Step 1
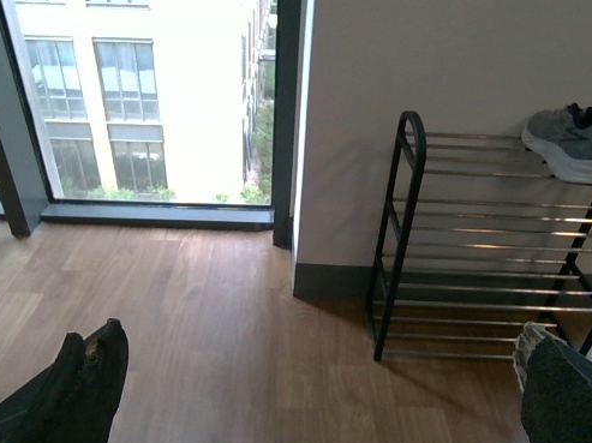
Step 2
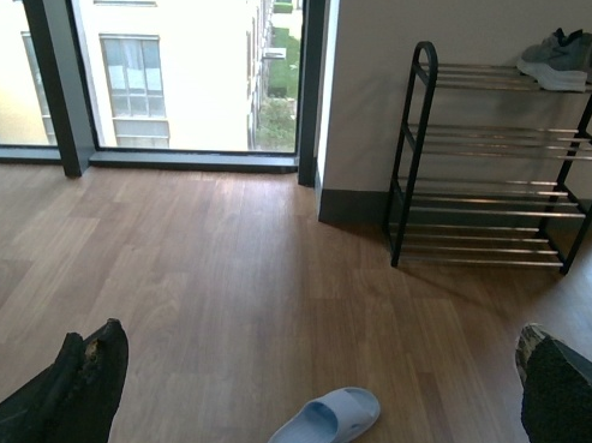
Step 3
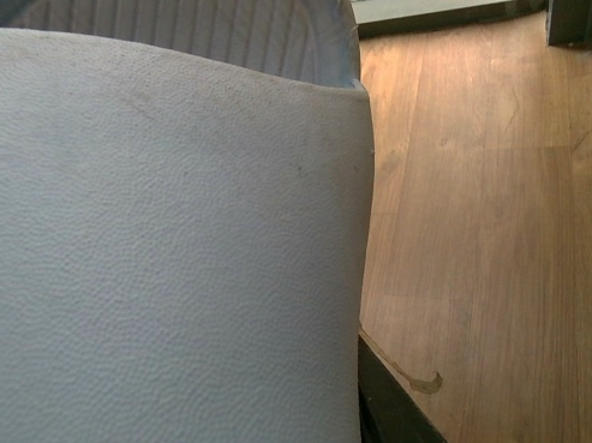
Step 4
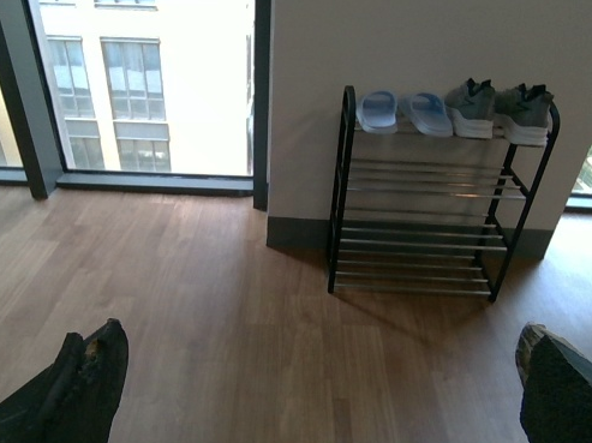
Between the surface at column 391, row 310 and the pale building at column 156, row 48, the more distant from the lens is the pale building at column 156, row 48.
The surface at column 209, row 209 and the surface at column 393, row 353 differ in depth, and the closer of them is the surface at column 393, row 353.
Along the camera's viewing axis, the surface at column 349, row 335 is 117 cm out.
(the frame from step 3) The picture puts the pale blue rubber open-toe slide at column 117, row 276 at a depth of 6 cm.
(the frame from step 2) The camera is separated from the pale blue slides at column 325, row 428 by 79 cm.
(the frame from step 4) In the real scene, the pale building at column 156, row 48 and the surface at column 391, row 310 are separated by 123 cm, point to point.
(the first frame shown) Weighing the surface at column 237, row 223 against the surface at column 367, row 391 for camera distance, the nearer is the surface at column 367, row 391.
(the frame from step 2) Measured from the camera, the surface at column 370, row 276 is 119 cm away.
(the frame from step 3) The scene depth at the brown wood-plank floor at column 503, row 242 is 59 cm.
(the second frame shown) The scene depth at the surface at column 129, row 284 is 112 cm.
